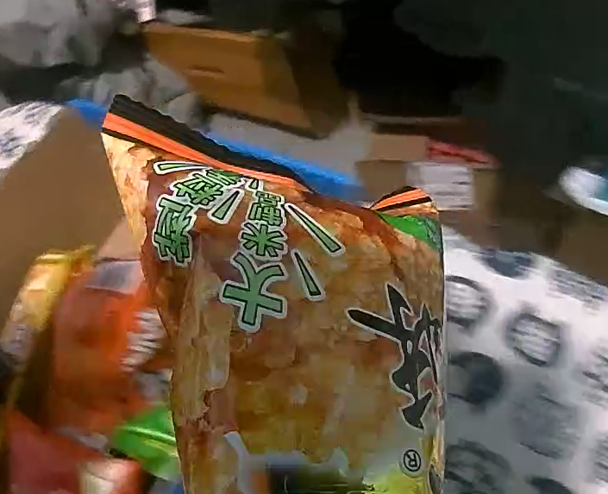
Report the depth value at the box near x=33, y=192. In inches, please. Answer: 13 in
Estimate the distance from the camera to the spot at pixel x=123, y=22. In inches, please. Answer: 33 in
please estimate depth for the spot at pixel x=583, y=40
In inches, please. Answer: 12 in
The spot at pixel x=604, y=329 is it farther from camera than the spot at pixel x=335, y=221? Reply YES or NO. Answer: YES
how far between the box near x=33, y=192 and the spot at pixel x=546, y=428
In inches, please. Answer: 14 in
I want to know how far the spot at pixel x=604, y=329 is from the spot at pixel x=291, y=205. In inches, please. Answer: 10 in
Does the gap between the lens and the spot at pixel x=291, y=205 exceed 2 in? Reply YES or NO. Answer: YES
Quick one: depth of the spot at pixel x=546, y=428 in inches? Answer: 10 in
